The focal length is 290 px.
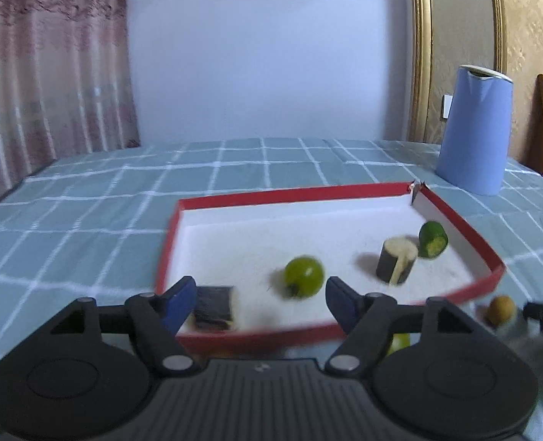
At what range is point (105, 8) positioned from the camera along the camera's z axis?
83.8 cm

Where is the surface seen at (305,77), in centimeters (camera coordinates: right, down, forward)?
(13.5, -54.9, 99.4)

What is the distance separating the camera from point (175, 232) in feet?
0.89

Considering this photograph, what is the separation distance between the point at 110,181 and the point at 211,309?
0.38 metres

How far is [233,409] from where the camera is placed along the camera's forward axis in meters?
0.05

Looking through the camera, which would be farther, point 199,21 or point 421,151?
point 199,21

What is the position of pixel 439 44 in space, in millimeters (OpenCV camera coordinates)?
(603, -616, 733)

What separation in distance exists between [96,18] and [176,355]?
1.35 m

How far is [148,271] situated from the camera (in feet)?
0.84

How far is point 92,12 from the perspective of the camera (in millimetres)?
763

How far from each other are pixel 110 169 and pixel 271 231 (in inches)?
14.78

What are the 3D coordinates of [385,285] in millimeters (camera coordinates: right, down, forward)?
(105, 60, 243)

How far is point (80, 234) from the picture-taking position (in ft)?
0.99

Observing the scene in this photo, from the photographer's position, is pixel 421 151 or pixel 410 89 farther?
pixel 410 89

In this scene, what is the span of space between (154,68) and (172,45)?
5.44 inches

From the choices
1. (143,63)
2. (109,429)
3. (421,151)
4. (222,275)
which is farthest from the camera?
(143,63)

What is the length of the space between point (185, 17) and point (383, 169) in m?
1.03

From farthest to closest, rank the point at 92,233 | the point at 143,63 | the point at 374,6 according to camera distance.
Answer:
the point at 143,63 → the point at 374,6 → the point at 92,233

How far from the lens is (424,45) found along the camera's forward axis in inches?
29.13

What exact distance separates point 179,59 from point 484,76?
3.637ft

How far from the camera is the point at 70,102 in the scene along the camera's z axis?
2.734 ft

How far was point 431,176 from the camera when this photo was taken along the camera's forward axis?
1.553 ft

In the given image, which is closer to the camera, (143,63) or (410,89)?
(410,89)
